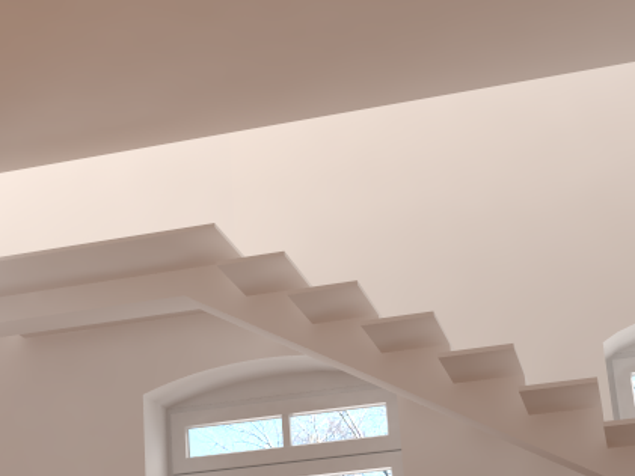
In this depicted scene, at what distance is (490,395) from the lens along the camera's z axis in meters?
5.66

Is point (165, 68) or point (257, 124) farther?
point (257, 124)

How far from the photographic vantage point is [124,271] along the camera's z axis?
6171 mm

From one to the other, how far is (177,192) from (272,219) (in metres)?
0.56

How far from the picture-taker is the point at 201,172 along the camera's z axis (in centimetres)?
711

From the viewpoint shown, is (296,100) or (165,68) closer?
(165,68)

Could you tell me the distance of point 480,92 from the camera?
6.88 metres

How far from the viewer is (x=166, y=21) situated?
4.85 meters

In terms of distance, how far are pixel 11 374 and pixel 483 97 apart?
284 cm

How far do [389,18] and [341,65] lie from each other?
372 millimetres

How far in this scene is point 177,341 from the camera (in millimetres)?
6821

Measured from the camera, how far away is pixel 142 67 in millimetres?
5150

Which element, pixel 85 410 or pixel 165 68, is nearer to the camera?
pixel 165 68

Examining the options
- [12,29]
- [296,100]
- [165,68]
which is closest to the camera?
[12,29]

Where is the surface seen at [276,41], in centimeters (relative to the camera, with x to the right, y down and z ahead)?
(-15, -73, 505)

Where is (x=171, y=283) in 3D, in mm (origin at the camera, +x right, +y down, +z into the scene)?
(-680, 214, 6189)

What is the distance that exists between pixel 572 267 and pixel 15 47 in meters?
2.91

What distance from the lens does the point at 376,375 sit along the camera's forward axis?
581 centimetres

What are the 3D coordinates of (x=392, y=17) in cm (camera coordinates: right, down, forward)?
(27, -80, 495)

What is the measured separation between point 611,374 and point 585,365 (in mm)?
370

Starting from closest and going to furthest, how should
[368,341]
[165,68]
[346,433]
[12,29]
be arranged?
[12,29] < [165,68] < [368,341] < [346,433]

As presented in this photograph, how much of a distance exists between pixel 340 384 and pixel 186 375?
80cm

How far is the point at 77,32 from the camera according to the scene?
16.0ft
